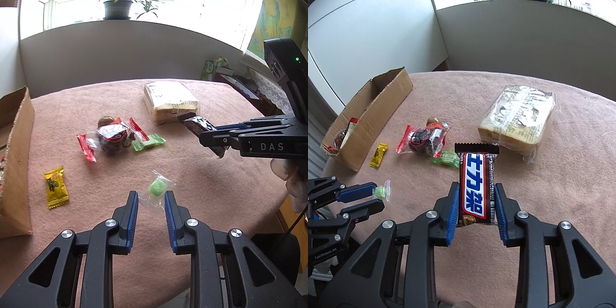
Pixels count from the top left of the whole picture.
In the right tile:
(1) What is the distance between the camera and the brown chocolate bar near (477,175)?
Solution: about 11.6cm
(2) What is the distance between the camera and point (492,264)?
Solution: about 11.7cm
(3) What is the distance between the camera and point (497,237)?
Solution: about 13.1cm
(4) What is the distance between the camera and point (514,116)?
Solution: about 16.2cm
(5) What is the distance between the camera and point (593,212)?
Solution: about 10.7cm
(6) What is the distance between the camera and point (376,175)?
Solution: about 21.3cm
